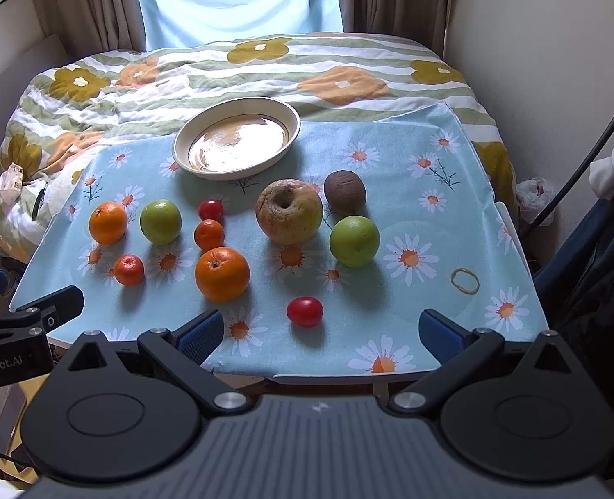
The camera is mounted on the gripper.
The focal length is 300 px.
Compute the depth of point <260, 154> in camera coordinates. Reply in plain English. About 43.1 centimetres.
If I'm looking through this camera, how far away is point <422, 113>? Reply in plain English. Point <422, 113> sits about 49.0 centimetres away.
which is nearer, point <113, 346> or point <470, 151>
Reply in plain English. That would be point <113, 346>.
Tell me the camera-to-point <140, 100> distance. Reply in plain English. About 94.3 centimetres from the camera.
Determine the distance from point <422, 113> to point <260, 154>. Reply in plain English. Roughly 30.5 centimetres in a straight line.
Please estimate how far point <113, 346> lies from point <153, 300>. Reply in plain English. Roughly 27.2 centimetres in a straight line.
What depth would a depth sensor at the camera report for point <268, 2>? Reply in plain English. It's about 121.7 centimetres away.
